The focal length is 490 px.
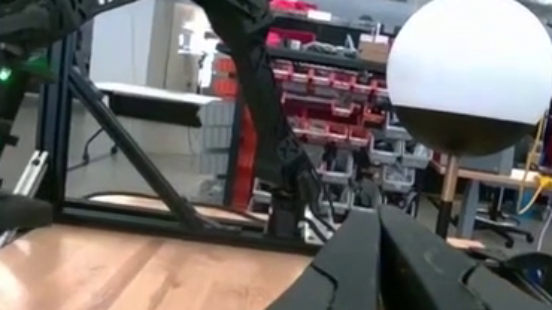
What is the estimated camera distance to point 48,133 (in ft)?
2.435

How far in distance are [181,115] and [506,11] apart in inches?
147.94

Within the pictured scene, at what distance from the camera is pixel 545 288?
72.5 centimetres

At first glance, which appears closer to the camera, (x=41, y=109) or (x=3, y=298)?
(x=3, y=298)

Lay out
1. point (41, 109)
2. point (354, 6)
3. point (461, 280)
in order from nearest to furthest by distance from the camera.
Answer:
point (461, 280)
point (41, 109)
point (354, 6)

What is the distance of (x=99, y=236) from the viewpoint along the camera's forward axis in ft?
2.418

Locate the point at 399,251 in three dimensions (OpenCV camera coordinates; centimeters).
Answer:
(2.1, 1.7, 8.2)

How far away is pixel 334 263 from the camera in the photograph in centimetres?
7.6

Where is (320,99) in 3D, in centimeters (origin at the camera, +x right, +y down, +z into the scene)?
(21.9, -27.2, 232.7)

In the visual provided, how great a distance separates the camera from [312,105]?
2346 millimetres

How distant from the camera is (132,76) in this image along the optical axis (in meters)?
4.798

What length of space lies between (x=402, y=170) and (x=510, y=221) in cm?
182.8

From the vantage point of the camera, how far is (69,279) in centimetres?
59.8

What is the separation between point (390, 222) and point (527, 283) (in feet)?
2.327

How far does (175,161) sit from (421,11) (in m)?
3.675

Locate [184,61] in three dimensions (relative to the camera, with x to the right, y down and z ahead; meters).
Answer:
(-0.864, -0.898, 4.720)

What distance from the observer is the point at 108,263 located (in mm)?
649

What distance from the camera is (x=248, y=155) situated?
270.0cm

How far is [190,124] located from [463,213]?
7.666 feet

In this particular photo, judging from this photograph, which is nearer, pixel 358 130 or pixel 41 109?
pixel 41 109

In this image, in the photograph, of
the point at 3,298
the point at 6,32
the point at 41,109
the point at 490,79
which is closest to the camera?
the point at 6,32

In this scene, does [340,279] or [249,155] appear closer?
[340,279]

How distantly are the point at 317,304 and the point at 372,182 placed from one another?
2.362 m
